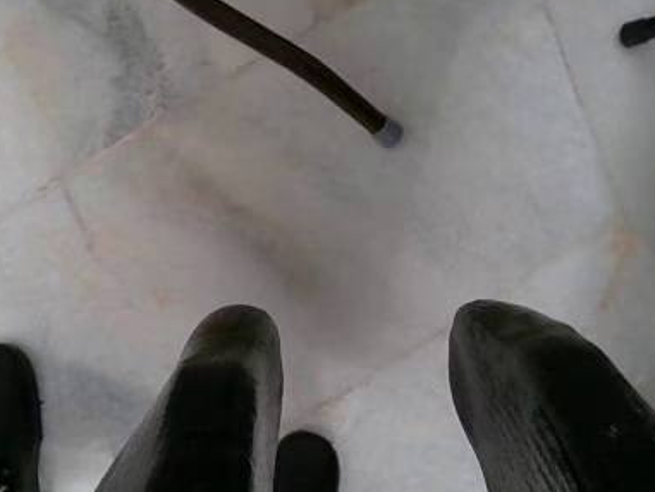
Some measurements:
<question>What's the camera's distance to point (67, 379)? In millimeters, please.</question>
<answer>639 millimeters.</answer>
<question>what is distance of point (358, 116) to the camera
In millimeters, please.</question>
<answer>644 millimeters.</answer>
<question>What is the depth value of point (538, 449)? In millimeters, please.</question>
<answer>68 millimeters.</answer>
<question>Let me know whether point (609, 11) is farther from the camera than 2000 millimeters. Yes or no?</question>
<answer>No.</answer>
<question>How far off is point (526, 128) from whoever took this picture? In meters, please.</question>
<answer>0.694 meters.</answer>
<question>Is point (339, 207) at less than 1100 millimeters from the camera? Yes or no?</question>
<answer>Yes.</answer>
